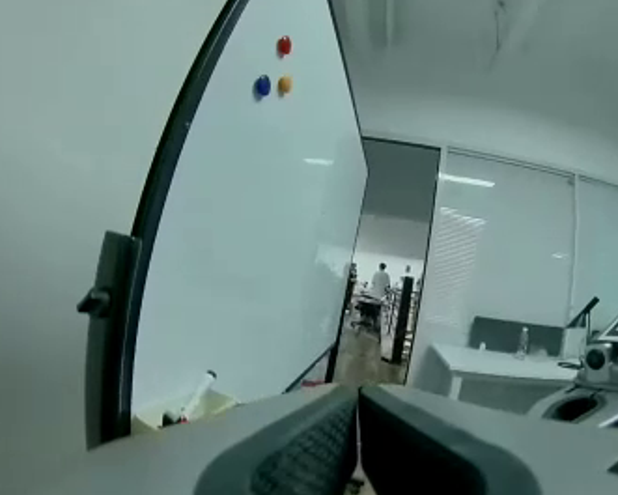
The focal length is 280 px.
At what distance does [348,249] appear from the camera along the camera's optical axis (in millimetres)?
1267

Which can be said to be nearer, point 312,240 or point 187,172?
point 187,172

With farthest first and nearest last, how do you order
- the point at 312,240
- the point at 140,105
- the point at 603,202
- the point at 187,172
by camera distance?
the point at 603,202 > the point at 312,240 > the point at 187,172 > the point at 140,105

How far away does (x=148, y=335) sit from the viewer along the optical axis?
0.27 metres

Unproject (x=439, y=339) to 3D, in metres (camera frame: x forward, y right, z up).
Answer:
(1.902, 0.959, -0.699)

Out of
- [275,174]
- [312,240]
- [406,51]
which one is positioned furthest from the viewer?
[406,51]

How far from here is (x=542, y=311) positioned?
170.7cm

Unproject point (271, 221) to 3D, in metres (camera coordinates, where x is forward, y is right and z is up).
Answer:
(0.478, -0.064, 0.044)

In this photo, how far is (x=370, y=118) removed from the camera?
224.2 cm

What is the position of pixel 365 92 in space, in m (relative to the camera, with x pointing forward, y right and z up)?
(2.287, 0.466, 1.395)

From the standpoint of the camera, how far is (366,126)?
2241mm

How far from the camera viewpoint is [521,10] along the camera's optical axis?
55.27 inches

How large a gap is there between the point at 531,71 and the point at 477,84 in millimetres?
645

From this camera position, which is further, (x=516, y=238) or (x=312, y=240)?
(x=516, y=238)

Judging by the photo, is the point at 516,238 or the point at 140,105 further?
the point at 516,238

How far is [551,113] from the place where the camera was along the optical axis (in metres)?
1.83

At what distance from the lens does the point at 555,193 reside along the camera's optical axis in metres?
1.77

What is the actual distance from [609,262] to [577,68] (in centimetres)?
201.6

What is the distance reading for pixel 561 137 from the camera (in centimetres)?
178.5

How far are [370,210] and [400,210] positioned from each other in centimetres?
35.9

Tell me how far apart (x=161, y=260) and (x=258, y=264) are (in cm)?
20.9

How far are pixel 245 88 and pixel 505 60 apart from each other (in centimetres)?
296.0

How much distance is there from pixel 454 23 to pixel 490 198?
1.72 metres
